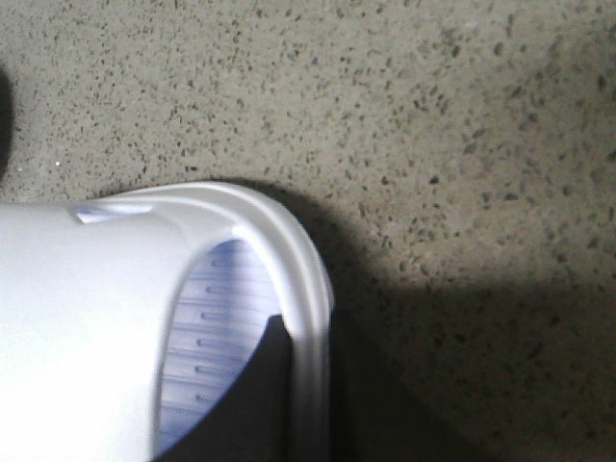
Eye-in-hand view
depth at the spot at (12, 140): 24.8 centimeters
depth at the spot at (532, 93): 11.6 centimeters
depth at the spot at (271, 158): 15.8 centimeters
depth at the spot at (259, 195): 14.5 centimeters
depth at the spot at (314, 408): 9.9 centimeters
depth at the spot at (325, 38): 14.9 centimeters
